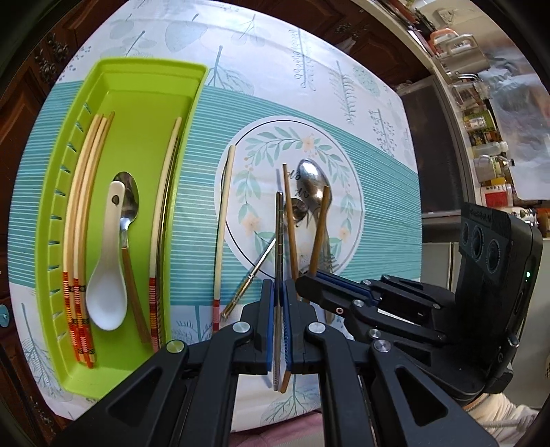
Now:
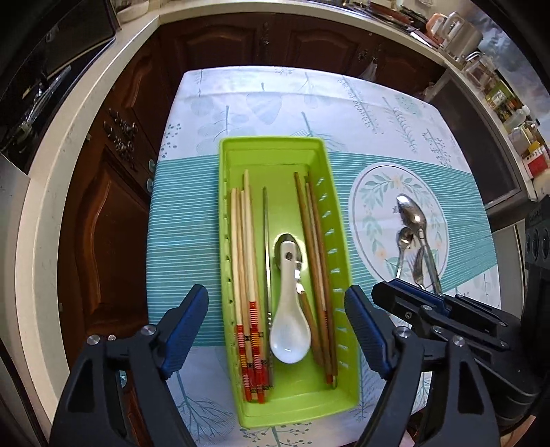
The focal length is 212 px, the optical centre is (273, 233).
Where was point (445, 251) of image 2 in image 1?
[352, 244]
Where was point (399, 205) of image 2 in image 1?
[300, 170]
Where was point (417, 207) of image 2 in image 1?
[325, 180]
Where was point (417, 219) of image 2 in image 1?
[318, 194]
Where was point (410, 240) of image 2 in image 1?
[300, 217]
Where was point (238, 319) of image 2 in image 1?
[64, 265]
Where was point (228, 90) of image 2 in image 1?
[156, 17]
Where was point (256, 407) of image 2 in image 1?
[83, 370]
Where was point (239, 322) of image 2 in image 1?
[65, 269]
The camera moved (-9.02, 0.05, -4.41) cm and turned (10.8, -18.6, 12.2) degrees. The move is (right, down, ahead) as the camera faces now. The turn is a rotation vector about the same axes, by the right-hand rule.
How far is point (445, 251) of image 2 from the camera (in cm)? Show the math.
Match in image 1: (352, 244)
Lens distortion: too large to triangulate
Estimated depth ≈ 26.0 cm
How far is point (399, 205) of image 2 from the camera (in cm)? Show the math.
Match in image 1: (300, 170)
Lens distortion: too large to triangulate
Estimated depth ≈ 26.6 cm
